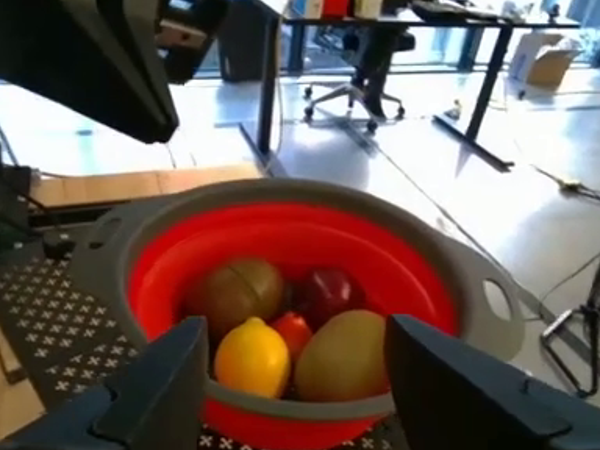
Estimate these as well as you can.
**Question:** Can you tell how far the lemon at (250,357) is from the camera? Reply in plain English.
**Answer:** 27.2 cm or so.

**Question:** Can you tell how far the dark red fruit at (325,294) is from the camera? Reply in plain English.
**Answer:** 32.1 cm or so.

**Question:** How far do you have to raise or lower the gripper, in its own frame, to point straight at the lemon at (250,357)? Reply in plain English.
**Answer:** That's 9.7 cm down, gripper frame.

**Question:** Could you work out how far sideways the hand must move to line up with the lemon at (250,357)? Reply in plain English.
**Answer:** Roughly 1.4 cm left for the lemon at (250,357).

**Question:** How far is the dark red fruit at (325,294) laterally from where the fingertips are? Reply in plain English.
**Answer:** For the dark red fruit at (325,294): 3.2 cm right.

